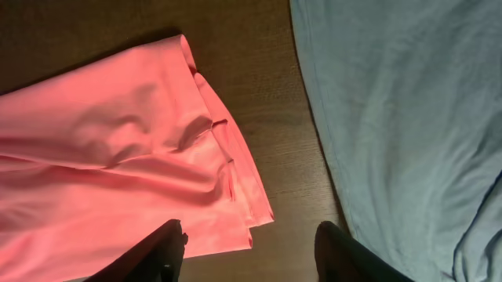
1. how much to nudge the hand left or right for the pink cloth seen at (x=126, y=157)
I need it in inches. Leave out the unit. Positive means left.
+4.8
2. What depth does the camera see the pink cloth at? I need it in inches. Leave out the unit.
9.8
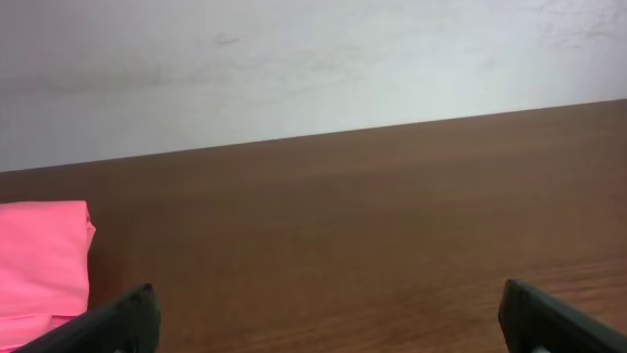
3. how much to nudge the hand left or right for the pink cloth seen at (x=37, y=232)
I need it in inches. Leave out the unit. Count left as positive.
+10.6
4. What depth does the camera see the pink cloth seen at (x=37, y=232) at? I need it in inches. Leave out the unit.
12.7
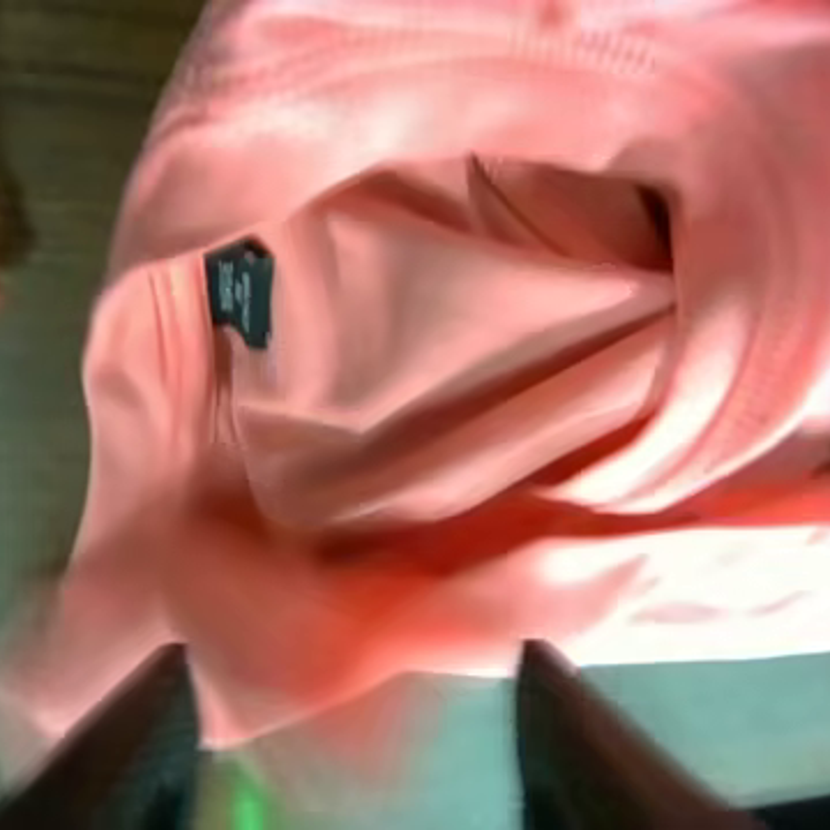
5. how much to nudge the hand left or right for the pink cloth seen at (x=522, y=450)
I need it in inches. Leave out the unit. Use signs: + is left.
-1.2
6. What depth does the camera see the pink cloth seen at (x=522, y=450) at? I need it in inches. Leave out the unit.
5.4
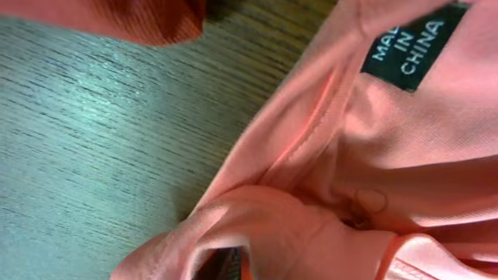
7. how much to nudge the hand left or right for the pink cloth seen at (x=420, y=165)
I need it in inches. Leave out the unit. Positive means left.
-1.4
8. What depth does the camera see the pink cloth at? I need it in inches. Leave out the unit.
2.7
